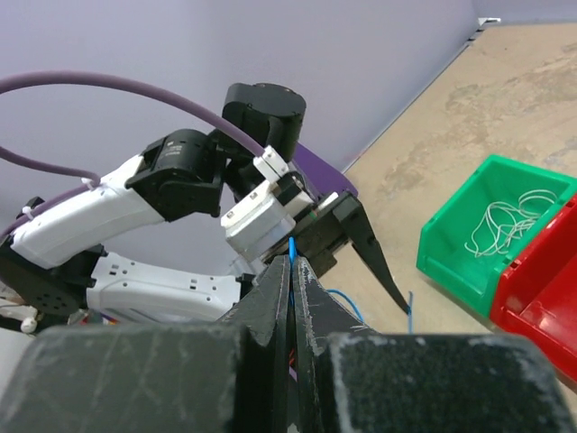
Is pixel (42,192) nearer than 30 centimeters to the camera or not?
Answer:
Nope.
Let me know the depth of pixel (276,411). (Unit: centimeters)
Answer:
6.1 centimeters.
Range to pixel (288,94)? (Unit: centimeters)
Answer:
29.9 centimeters.
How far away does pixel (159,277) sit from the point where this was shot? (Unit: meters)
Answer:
0.476 meters.
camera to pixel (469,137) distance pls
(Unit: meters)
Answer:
0.624 meters.
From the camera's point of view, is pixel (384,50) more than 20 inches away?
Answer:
Yep.
